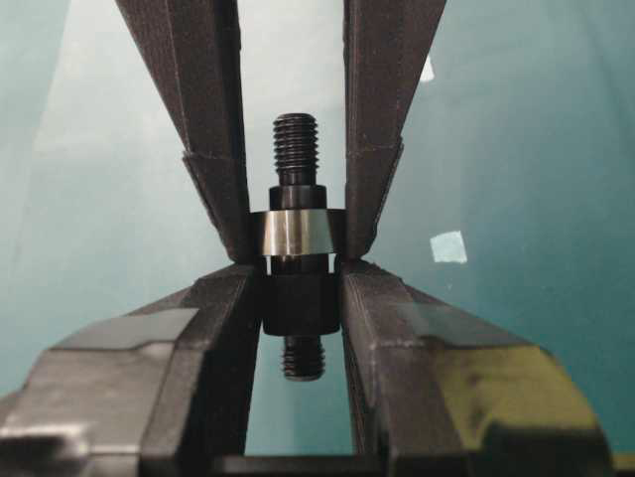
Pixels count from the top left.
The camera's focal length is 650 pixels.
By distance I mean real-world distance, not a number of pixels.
* **direct distance pixel (255, 431)–pixel (257, 79):** 134 mm.
* **camera-to-pixel (257, 79) distance:** 254 mm.
* **depth at pixel (255, 431):** 209 mm.
* **camera distance difference pixel (152, 210) vs pixel (228, 106):** 132 mm.
